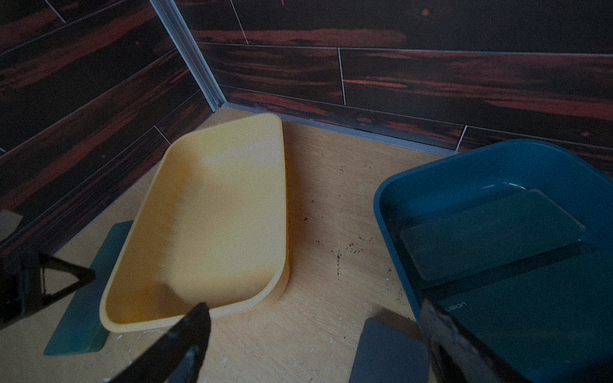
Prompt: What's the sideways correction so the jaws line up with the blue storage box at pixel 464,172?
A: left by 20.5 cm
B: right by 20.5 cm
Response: B: right by 20.5 cm

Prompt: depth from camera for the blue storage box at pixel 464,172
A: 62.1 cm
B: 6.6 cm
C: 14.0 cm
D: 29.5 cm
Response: D: 29.5 cm

